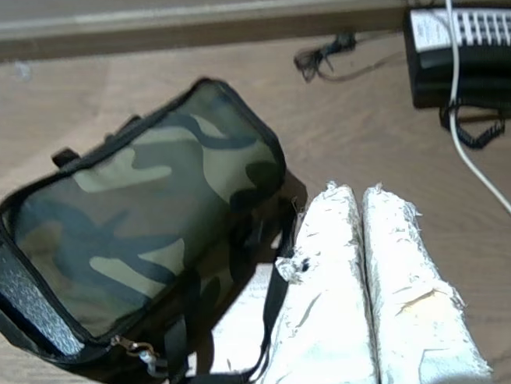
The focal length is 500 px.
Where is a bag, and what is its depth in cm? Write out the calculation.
Location: (111, 272)
Edge pixels: (47, 360), (283, 157)
Size in the image = √((283 - 47)² + (360 - 157)²) = 311 px
Real size ≈ 35.3 cm
Depth = focal length · real size / size in the image = 500 · 35.3 / 311 = 56.8 cm
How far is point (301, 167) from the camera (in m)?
0.775
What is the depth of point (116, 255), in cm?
55.6
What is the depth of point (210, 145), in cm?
60.3
